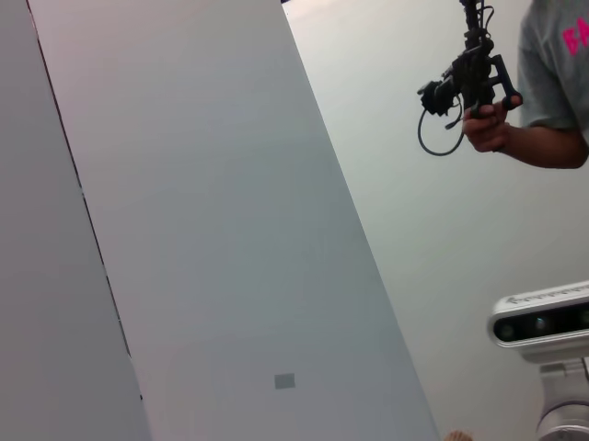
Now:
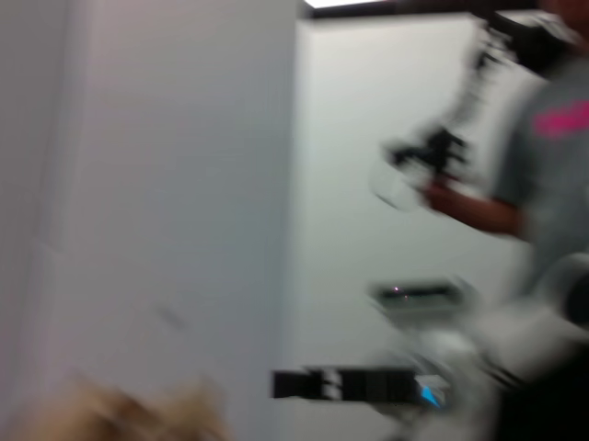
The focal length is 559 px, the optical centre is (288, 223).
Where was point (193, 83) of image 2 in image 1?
[198, 122]
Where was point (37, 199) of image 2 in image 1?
[84, 302]
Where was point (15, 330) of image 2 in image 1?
out of view
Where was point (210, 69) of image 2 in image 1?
[210, 101]
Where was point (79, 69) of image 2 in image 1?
[77, 148]
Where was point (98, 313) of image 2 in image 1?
[187, 397]
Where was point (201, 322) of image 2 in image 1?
[293, 369]
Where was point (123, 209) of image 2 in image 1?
[173, 279]
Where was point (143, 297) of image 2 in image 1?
[225, 364]
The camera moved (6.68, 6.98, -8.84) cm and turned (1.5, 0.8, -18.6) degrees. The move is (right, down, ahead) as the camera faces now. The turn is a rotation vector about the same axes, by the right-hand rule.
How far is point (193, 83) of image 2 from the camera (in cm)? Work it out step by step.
In image 1: (198, 122)
Lens distortion: small
Without the rotation = (198, 122) rotated by (-1.5, -0.8, 18.6) degrees = (225, 112)
Parallax in x = 225 - 193 = 32 px
Pixels from centre = 225 - 288 = -63 px
Depth = (focal length × move right - pixels from centre × move ahead) / parallax = (559 × 6.68 - (-63) × (-8.84)) / 32 = (3734.12 - 556.92) / 32 = 3177.2 / 32 = 99.3 cm
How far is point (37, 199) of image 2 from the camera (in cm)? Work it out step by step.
In image 1: (84, 302)
Lens distortion: small
Without the rotation = (84, 302) rotated by (-1.5, -0.8, 18.6) degrees = (58, 246)
Parallax in y = 246 - 199 = 47 px
Pixels from centre = 246 - 223 = 23 px
Depth = (focal length × move down - pixels from centre × move ahead) / parallax = (559 × 6.98 - 23 × (-8.84)) / 47 = (3901.82 - (-203.32)) / 47 = 4105.14 / 47 = 87.3 cm
